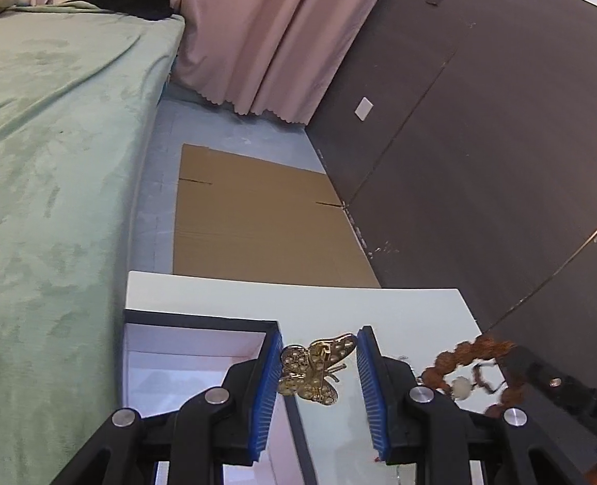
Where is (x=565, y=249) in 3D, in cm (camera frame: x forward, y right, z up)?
(54.4, 61.3, -0.9)

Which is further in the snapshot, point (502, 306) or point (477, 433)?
point (502, 306)

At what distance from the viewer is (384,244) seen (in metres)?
1.116

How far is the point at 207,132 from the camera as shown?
1360mm

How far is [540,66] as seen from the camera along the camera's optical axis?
1.920 ft

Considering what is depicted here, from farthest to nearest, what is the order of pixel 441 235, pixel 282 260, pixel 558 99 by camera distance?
pixel 282 260 → pixel 441 235 → pixel 558 99

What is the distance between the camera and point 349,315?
0.331m

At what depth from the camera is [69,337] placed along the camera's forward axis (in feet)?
0.623

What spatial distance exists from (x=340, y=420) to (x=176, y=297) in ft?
0.576

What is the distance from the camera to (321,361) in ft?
0.415

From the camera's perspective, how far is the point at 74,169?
0.993 ft

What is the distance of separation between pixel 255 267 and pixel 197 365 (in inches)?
28.33

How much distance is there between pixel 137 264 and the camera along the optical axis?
76.6 centimetres

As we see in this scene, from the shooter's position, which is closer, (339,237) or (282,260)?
(282,260)

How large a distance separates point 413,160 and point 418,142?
6.8 cm

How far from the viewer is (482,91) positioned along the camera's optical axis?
77.3 centimetres

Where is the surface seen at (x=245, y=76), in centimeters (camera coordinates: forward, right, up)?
(137.4, -26.5, 80.2)

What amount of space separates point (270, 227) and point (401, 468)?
36.43 inches

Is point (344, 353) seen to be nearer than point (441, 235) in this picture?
Yes

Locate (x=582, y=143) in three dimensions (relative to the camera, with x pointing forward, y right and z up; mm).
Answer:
(502, 669, 249)

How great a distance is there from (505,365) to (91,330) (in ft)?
0.989

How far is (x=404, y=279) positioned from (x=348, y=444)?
0.846 meters

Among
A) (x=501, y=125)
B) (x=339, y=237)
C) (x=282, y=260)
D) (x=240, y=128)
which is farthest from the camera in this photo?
(x=240, y=128)
